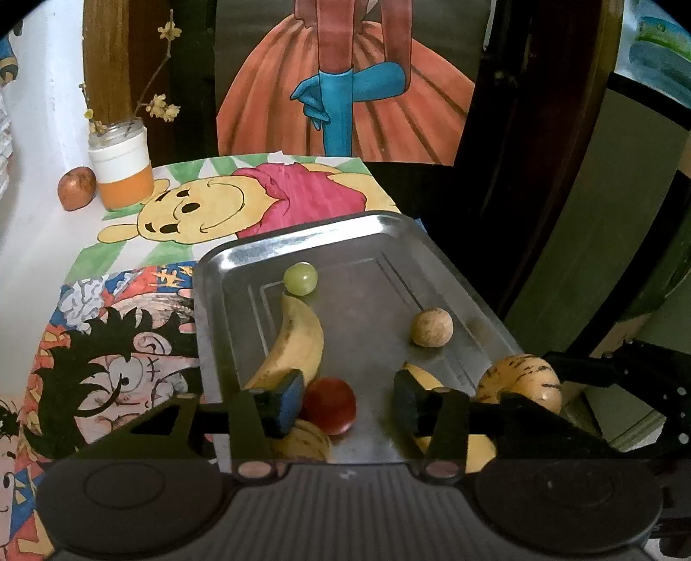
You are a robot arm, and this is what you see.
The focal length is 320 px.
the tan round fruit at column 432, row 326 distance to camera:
20.3 centimeters
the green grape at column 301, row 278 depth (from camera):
23.5 centimeters
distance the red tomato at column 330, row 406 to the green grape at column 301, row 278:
10.5 centimeters
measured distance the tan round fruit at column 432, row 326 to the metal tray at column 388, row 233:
12.7 centimeters
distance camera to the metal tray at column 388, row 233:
30.0 centimeters
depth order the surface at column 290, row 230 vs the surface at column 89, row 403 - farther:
the surface at column 290, row 230
